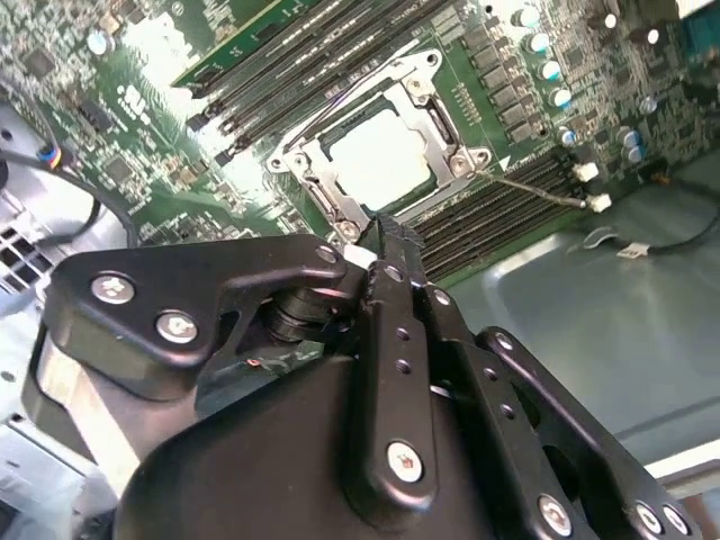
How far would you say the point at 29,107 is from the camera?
225 mm

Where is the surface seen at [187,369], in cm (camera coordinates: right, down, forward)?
(-2.6, 1.5, 6.7)

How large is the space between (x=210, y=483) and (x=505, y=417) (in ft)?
0.170

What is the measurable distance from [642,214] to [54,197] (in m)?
0.330

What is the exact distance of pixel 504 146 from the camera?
23.3 centimetres

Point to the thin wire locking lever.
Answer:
[340,100]

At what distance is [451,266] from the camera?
266mm

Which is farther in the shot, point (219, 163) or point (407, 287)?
point (219, 163)

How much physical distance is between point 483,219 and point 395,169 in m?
0.060

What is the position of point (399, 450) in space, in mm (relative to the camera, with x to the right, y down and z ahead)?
(6, 26, 63)

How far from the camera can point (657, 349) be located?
0.171 meters

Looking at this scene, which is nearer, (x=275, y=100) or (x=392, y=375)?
(x=392, y=375)

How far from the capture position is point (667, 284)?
0.630 feet

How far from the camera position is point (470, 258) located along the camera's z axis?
264mm

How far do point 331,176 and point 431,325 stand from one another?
140 millimetres

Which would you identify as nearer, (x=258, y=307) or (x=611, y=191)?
(x=258, y=307)

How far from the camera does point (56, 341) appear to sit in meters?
0.067

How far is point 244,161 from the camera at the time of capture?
23.8 centimetres
